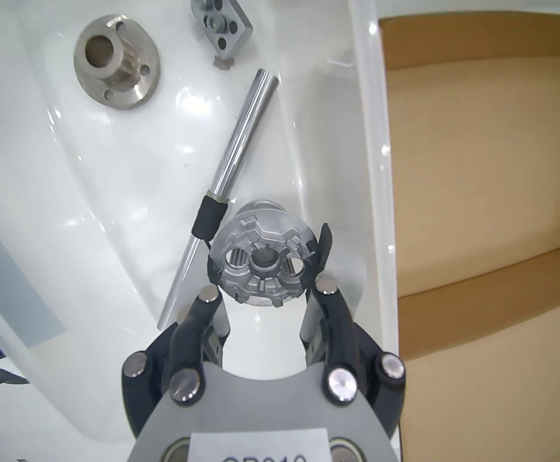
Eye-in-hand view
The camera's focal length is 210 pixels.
Assuming the lens faces south, is the round flange at (116, 72) west or east of the long steel rod at (238, 144)? Answer: east
Viewing this photo on a small screen that starts at the top and scrolls down, which of the round flange at (116, 72) or the long steel rod at (238, 144) comes into view last? Answer: the long steel rod
For a person standing opposite the camera and facing it, which side of the round flange at (116, 72) is the ribbed cylindrical hub at (258, 245) on from their point of view, right or left? Answer: left
Trimming the image upward from its lower edge, which of the ribbed cylindrical hub at (258, 245) or the long steel rod at (238, 144) is the first to be trimmed off? Answer: the ribbed cylindrical hub
